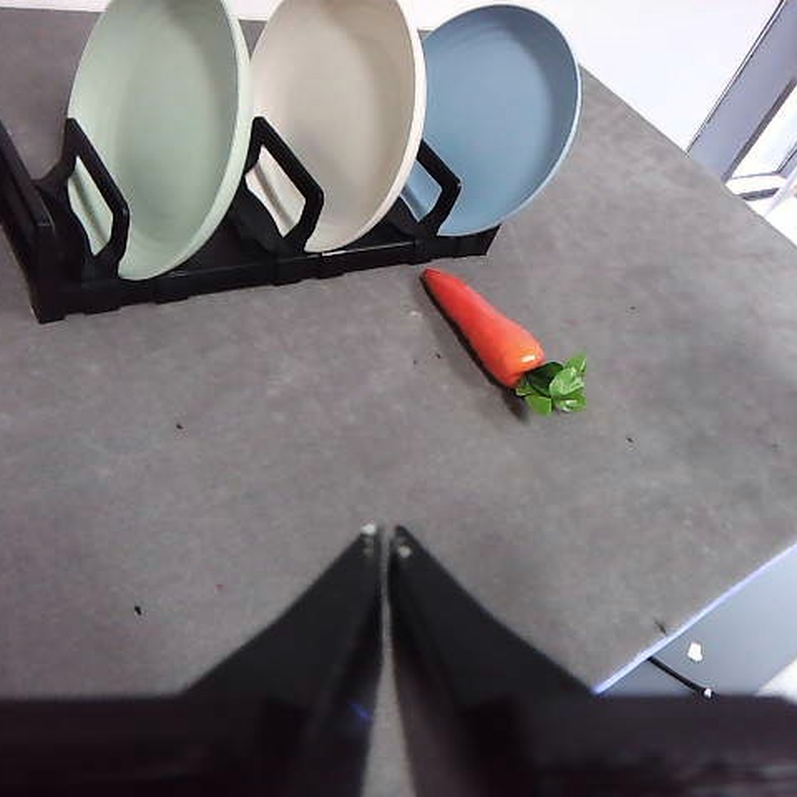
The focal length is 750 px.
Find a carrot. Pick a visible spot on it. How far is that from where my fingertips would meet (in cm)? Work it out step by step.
Where the fingertips would meet: at (385, 551), depth: about 13.3 cm
Carrot: at (503, 347), depth: about 57.7 cm
Forward = object depth - fingertip depth = 57.7 - 13.3 = 44.4 cm
Right of the fingertips: about 9.1 cm
Down from the fingertips: about -6.7 cm
Distance = sqrt(forward^2 + right^2 + down^2) = sqrt(44.4^2 + 9.1^2 + (-6.7)^2) = 45.8 cm
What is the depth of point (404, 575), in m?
0.109
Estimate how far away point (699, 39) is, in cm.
138.6
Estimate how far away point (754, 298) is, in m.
0.821
